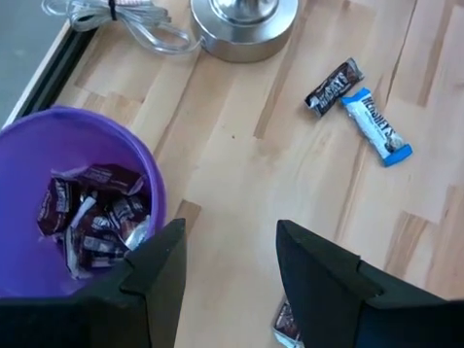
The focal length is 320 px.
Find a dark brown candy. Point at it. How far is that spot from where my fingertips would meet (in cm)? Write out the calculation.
Where the fingertips would meet: at (233, 233), depth ≈ 11.0 cm
Dark brown candy: at (347, 76), depth ≈ 35.8 cm
Forward = object depth - fingertip depth = 35.8 - 11.0 = 24.8 cm
Right of the fingertips ≈ 15.4 cm
Down from the fingertips ≈ -13.5 cm
Straight-line distance = √(forward² + right² + down²) = √(24.8² + 15.4² + (-13.5)²) = 32.2 cm
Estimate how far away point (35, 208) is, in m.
0.297
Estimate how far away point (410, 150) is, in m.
0.339
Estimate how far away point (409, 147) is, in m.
0.339
